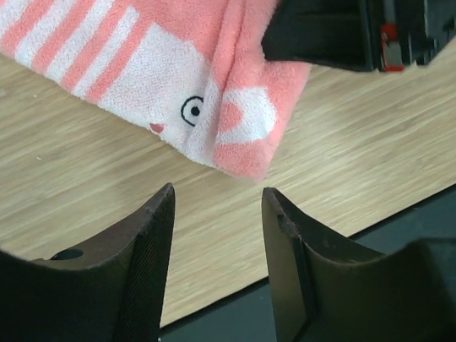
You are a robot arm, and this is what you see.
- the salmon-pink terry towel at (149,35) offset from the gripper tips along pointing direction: 112 millimeters
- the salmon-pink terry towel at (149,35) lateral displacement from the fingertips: 46 millimeters left
